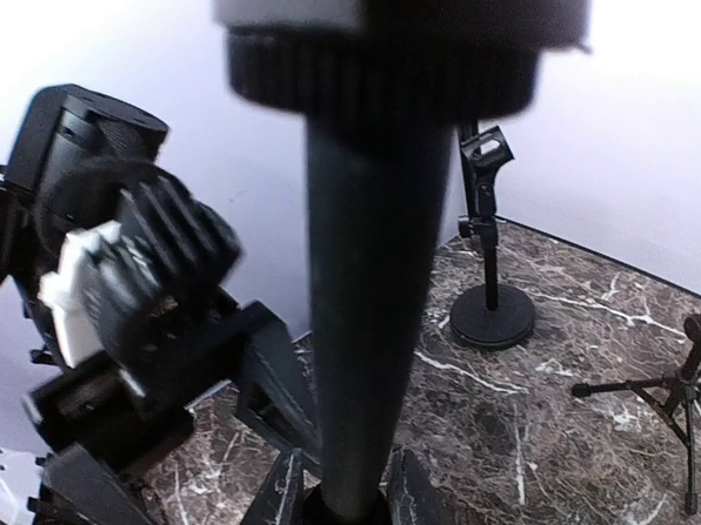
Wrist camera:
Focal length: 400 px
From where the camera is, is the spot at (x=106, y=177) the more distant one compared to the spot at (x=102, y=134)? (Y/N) N.
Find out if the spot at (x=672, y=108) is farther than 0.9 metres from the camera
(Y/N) N.
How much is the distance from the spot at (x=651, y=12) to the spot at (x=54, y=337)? ~0.621 metres.
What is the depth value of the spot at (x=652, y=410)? ~0.323 metres.
